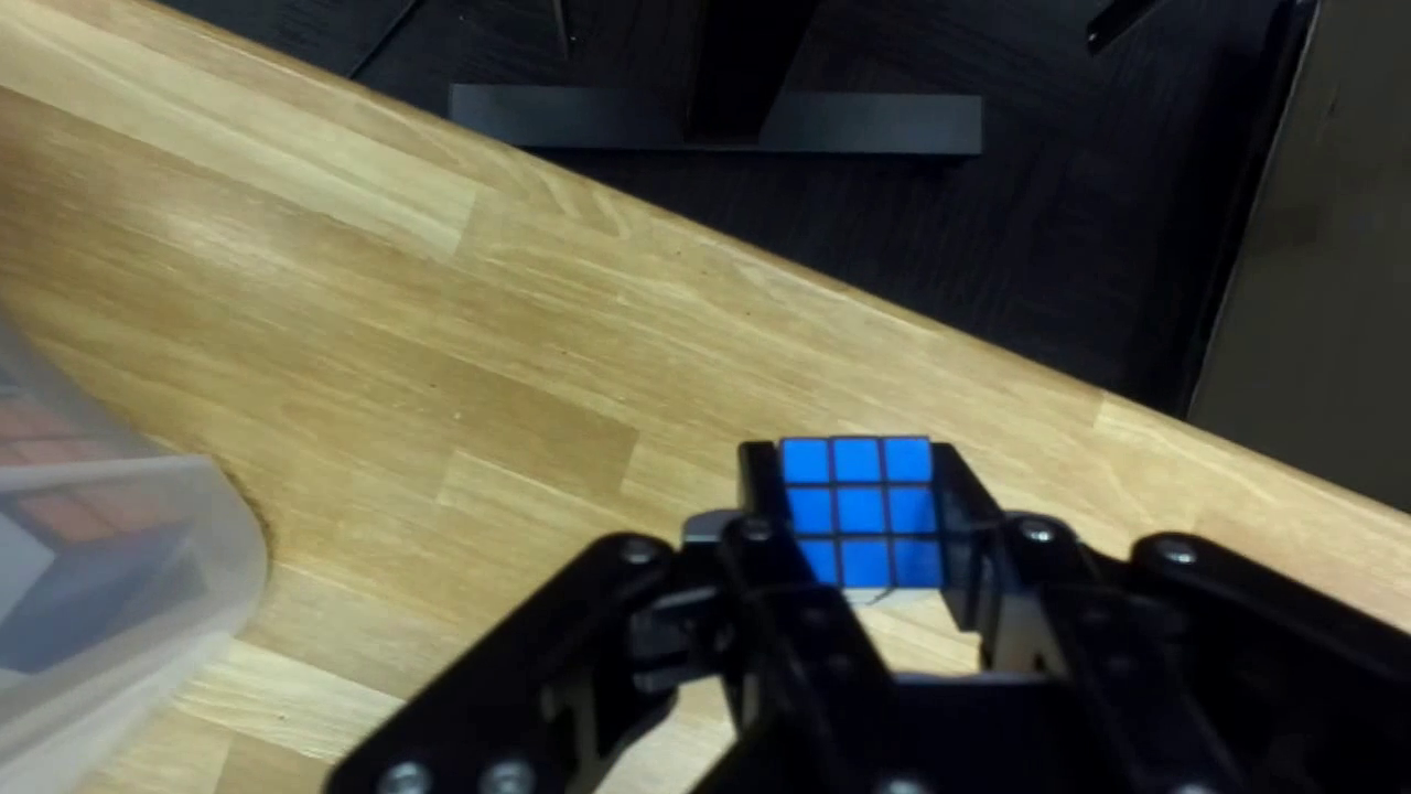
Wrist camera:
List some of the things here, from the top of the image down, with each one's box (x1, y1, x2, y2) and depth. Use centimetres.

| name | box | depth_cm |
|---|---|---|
| black metal stand | [449, 0, 982, 155] | 67.2 |
| translucent plastic container | [0, 324, 267, 794] | 19.1 |

